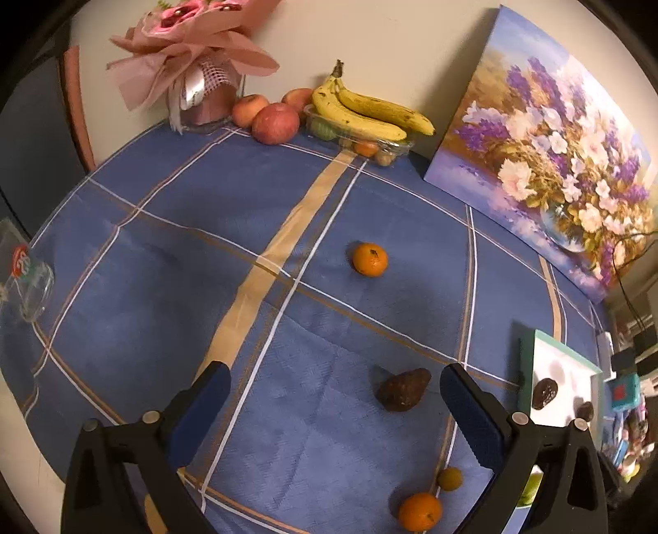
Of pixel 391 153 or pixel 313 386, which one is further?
pixel 391 153

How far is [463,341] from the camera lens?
0.828ft

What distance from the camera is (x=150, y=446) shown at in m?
0.047

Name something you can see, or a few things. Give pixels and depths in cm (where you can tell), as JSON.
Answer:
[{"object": "flower painting", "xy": [555, 156]}, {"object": "glass", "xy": [29, 279]}, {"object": "orange", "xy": [370, 259], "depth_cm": 24.7}, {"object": "dark brown avocado", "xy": [403, 394], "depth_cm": 18.5}, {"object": "small brown fruit", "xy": [449, 479], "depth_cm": 16.0}, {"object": "pink bouquet", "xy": [193, 62]}]

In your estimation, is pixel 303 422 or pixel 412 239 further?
pixel 412 239

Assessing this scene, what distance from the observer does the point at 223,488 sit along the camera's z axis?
0.138 m

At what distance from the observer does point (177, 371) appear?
17.6 cm

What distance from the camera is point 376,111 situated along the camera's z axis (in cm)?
33.6

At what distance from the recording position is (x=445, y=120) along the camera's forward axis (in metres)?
0.364

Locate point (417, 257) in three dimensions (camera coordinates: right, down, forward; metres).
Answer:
(0.102, -0.038, 0.292)

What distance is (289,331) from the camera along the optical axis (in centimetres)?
21.8

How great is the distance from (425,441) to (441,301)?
0.504 ft

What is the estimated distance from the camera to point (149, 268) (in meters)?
0.211

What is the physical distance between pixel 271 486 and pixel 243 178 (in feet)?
1.131

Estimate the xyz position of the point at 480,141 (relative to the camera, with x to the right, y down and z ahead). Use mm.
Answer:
(240, -240, 307)

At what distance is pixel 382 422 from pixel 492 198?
404 millimetres

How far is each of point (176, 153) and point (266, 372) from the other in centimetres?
36.6

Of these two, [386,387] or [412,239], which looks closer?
[386,387]
